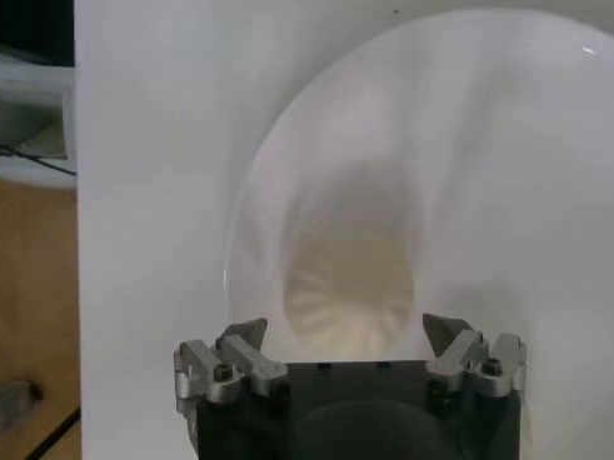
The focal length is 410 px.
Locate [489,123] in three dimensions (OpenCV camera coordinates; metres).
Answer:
(0.114, -0.067, 0.250)

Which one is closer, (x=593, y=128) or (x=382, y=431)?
(x=382, y=431)

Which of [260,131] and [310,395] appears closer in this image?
[310,395]

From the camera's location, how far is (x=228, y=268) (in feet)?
0.813

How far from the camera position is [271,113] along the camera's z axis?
10.52 inches

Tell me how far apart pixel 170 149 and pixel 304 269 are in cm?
11.7

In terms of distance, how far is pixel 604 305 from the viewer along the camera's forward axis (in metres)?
0.255

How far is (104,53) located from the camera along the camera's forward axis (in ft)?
0.892

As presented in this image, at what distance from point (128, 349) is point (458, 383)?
22.1 centimetres

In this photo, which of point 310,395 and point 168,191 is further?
point 168,191

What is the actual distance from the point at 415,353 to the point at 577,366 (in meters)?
0.109

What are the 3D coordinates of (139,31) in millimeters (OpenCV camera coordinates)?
(-106, -126, 270)

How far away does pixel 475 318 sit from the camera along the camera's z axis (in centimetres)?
26.3

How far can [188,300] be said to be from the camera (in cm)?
27.7

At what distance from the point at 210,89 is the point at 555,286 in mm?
258

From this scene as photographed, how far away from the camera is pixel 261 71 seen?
0.873 feet

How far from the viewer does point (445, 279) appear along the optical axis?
26.2cm
